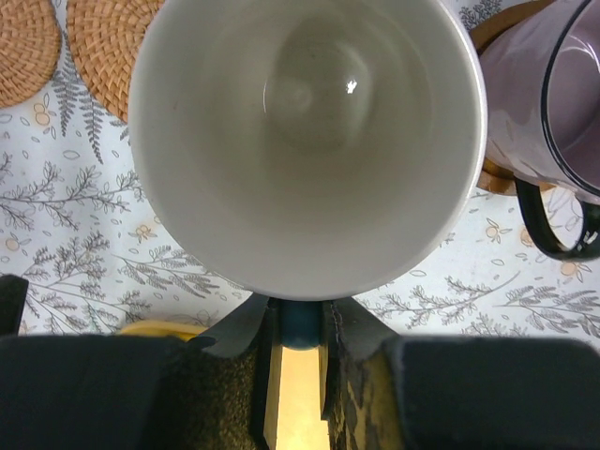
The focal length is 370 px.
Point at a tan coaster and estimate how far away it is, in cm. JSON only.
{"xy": [30, 32], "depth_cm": 21.1}
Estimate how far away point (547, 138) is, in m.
0.139
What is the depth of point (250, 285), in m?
0.089
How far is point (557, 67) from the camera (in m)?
0.206
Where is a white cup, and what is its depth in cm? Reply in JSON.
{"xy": [257, 152], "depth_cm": 12.2}
